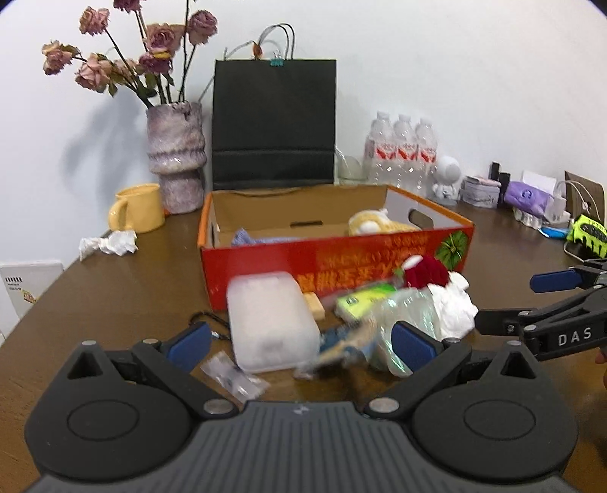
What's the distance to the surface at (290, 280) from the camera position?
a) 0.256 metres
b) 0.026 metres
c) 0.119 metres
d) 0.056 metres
a)

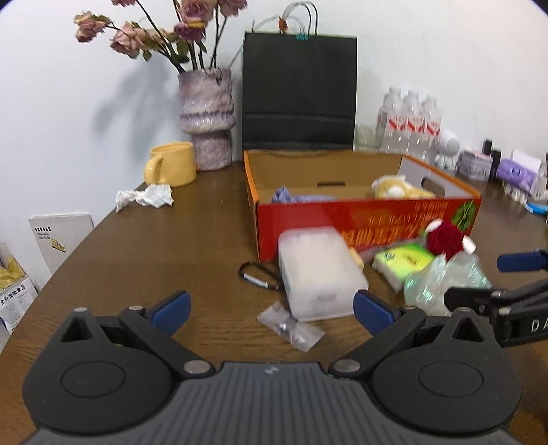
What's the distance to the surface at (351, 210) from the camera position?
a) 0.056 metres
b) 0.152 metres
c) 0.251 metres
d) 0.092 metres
c)

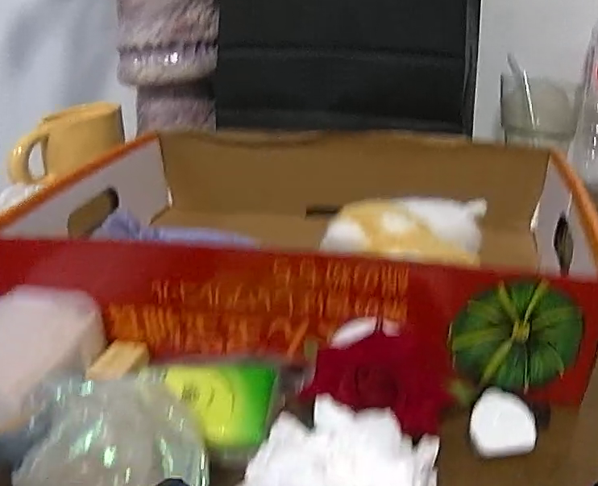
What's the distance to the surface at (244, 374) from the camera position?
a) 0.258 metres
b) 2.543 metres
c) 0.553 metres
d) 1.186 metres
a)

